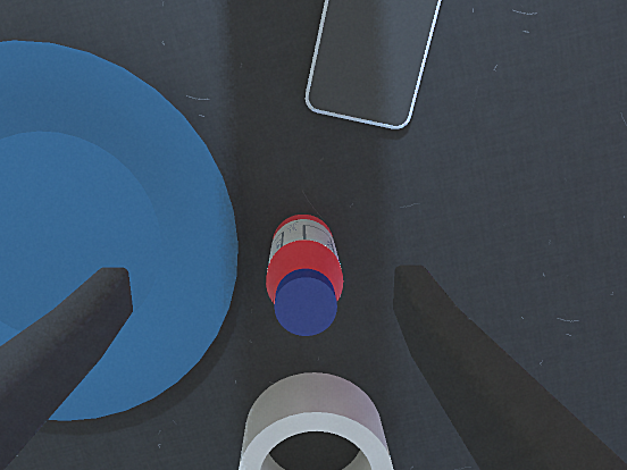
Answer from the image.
1. Tell me the distance from the camera to the plate at column 47, row 210. (Unit: centimeters) Tell me briefly.
Roughly 32.9 centimetres from the viewpoint.
2. Please report the distance between the lens and the bottle at column 304, row 275. (Unit: centimeters) Tell me briefly.
Depth: 23.8 centimetres.
3. Is the spot at column 541, row 257 or the spot at column 407, row 40 the nearer one? Tell me briefly.
It's the spot at column 407, row 40.
4. The phone at column 381, row 13 is how far from the camera in centimeters? Use a full sentence.
The camera is 30.0 centimetres from the phone at column 381, row 13.
5. How much distance separates the camera from the spot at column 314, row 14 in centimeters? Tell me briefly.
That's 30.7 centimetres.
6. Guess how far the spot at column 491, row 6 is from the lens. (Unit: centimeters) Tell me briefly.
Around 30.9 centimetres.
7. Kindly provide the distance between the bottle at column 304, row 275 and the plate at column 47, row 210. (Unit: centimeters) Tell me briefly.
That's roughly 20.1 centimetres.
8. Estimate depth: the spot at column 58, row 203. (Unit: centimeters) Tell me briefly.
Depth: 32.8 centimetres.
